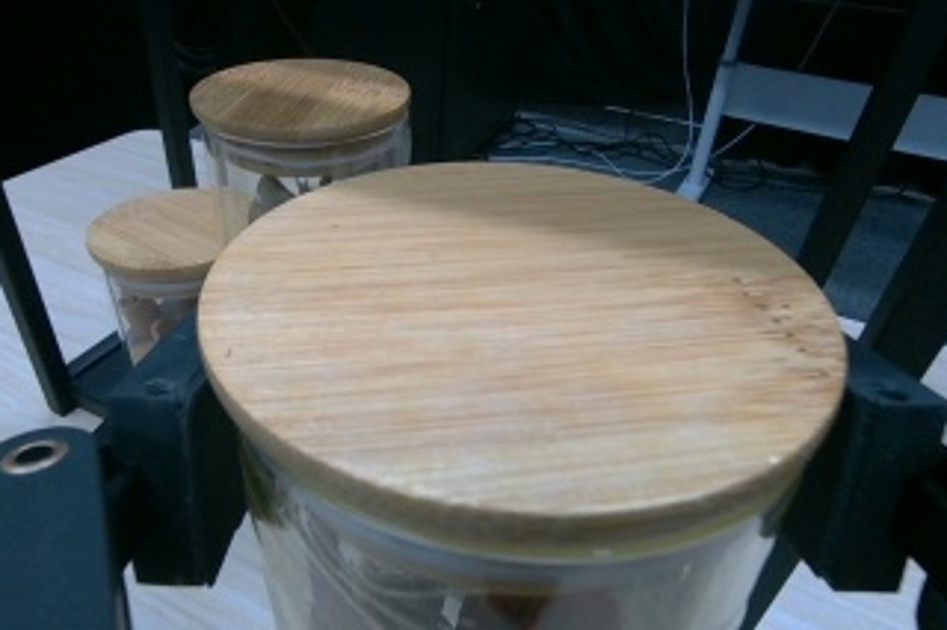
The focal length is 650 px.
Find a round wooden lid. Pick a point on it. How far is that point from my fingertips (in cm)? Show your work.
Where the fingertips would meet: pixel (484, 312), depth ~ 11.2 cm
Round wooden lid: pixel (525, 356), depth ~ 6.2 cm
Forward = object depth - fingertip depth = 6.2 - 11.2 = -5.0 cm
Right of the fingertips ~ 0.0 cm
Down from the fingertips ~ 0.1 cm
Distance = sqrt(forward**2 + right**2 + down**2) = sqrt((-5.0)**2 + 0.0**2 + 0.1**2) = 5.0 cm
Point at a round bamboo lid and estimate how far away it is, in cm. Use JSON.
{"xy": [155, 238], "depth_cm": 24.9}
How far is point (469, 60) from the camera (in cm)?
172.0
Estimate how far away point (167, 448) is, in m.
0.066
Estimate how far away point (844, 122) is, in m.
1.677
